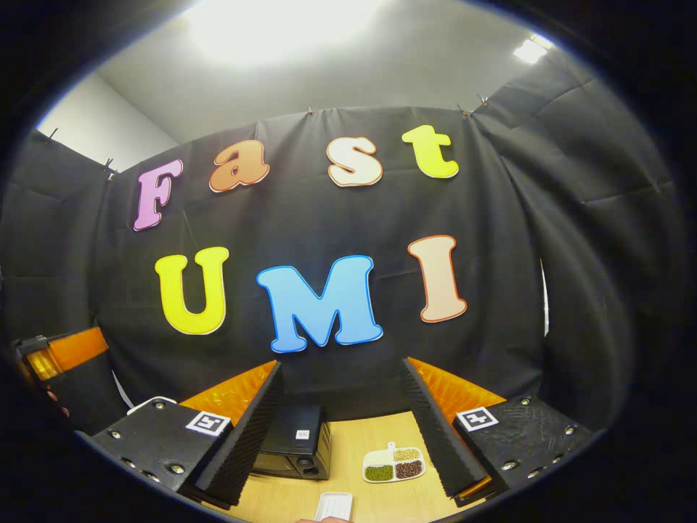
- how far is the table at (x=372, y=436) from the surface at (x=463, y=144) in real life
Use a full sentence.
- The distance from the surface at (x=463, y=144) to the table at (x=372, y=436) is 128.7 centimetres.
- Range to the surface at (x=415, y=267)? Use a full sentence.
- The picture puts the surface at (x=415, y=267) at a depth of 70.7 centimetres.
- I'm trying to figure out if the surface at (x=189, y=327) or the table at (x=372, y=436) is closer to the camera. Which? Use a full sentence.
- The surface at (x=189, y=327) and the table at (x=372, y=436) differ in depth, and the closer of them is the table at (x=372, y=436).
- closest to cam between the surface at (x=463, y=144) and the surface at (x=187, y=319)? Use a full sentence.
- Looking at the surface at (x=463, y=144) and the surface at (x=187, y=319), the camera sits closer to the surface at (x=187, y=319).
